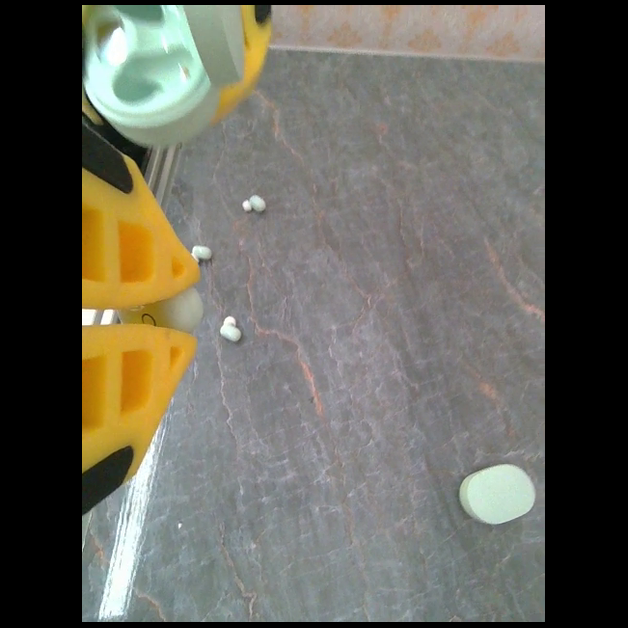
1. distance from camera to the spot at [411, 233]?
45.2 centimeters
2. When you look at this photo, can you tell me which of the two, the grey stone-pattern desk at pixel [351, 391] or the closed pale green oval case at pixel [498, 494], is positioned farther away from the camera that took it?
the grey stone-pattern desk
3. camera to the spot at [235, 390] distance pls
36.4 centimeters
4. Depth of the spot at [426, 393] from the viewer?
36.9 centimeters
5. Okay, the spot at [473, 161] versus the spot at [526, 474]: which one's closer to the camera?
the spot at [526, 474]
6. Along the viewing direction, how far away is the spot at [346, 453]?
34.3 centimeters
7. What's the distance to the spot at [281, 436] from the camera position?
34.7 centimeters
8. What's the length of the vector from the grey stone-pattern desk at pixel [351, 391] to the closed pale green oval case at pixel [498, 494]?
15.0 centimeters
